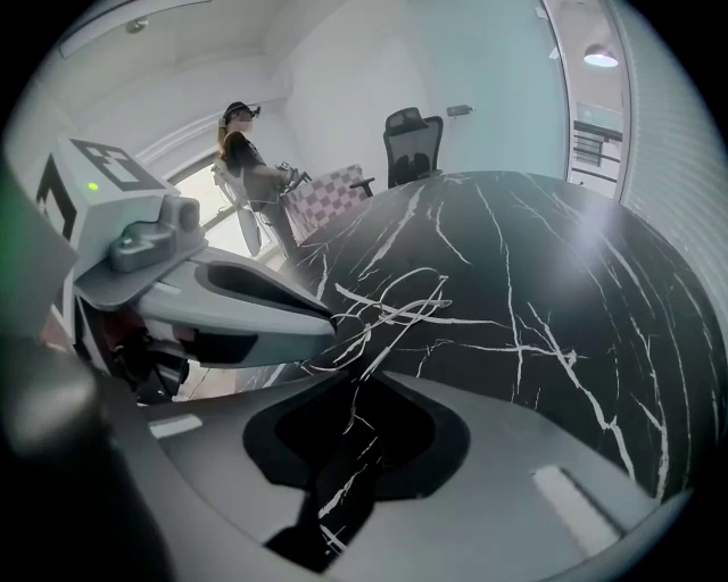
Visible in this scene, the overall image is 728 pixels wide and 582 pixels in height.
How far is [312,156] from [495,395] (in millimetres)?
3040

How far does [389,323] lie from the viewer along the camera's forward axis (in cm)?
15.5

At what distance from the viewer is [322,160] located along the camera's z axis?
6.937 feet

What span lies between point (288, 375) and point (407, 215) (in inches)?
12.67

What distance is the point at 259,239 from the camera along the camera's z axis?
1437 mm

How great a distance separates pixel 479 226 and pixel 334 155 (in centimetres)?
245.3

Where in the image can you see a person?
(246, 141)

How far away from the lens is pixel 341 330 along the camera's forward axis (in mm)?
167

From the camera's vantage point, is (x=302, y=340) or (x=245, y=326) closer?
(x=245, y=326)

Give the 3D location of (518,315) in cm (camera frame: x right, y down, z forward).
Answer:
(13.0, 2.5, 11.4)

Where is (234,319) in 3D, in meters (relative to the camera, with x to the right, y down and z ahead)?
(-0.057, 0.015, 0.064)

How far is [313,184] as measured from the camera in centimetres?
112.7

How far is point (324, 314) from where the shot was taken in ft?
0.367

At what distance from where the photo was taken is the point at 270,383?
142mm

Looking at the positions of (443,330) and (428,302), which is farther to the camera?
(428,302)

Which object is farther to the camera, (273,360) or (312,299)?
(312,299)

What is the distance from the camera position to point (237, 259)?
0.345 feet

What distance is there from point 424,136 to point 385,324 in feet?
4.961
